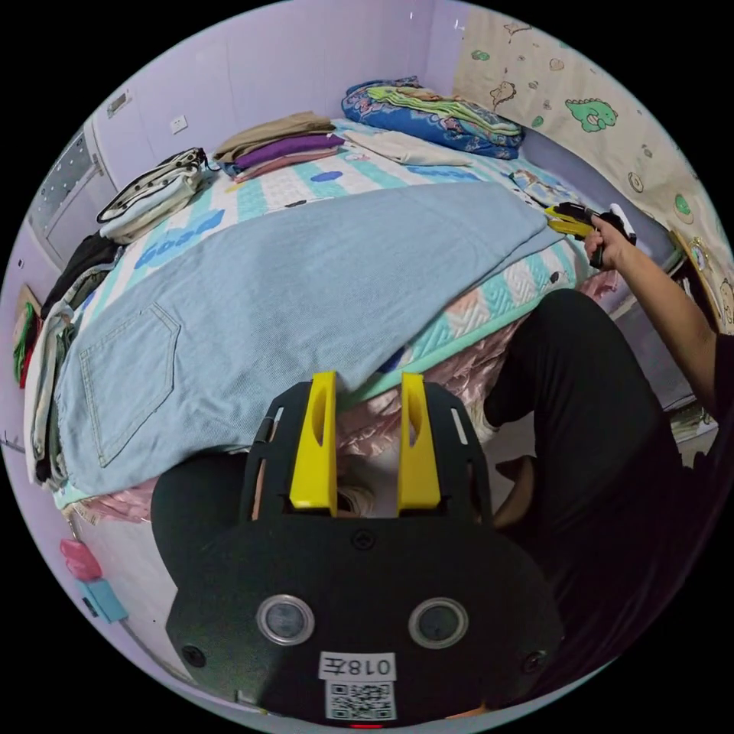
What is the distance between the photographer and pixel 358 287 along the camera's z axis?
0.24 meters

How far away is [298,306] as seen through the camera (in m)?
0.22

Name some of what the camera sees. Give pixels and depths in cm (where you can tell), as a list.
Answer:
- light blue pants (306, 282): 23.2 cm
- blue quilt (435, 119)
- back pocket (126, 375)

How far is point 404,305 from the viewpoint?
0.24 m

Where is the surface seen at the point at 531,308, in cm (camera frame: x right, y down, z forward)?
(32.0, -12.6, 34.0)

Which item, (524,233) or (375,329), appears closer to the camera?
(375,329)

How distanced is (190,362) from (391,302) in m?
0.24

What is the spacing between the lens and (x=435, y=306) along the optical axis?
0.825ft

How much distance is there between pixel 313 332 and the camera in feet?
0.71

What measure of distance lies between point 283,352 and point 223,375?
0.07 metres

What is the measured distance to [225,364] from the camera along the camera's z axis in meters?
0.19

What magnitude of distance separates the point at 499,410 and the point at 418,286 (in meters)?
0.42

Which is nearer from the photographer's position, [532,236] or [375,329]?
[375,329]

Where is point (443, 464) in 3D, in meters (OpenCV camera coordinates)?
(0.027, 0.034, 0.072)

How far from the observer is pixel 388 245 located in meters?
0.27

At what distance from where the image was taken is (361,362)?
21.7 cm

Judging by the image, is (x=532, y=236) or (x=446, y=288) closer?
(x=446, y=288)

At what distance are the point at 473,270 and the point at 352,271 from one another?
181 millimetres
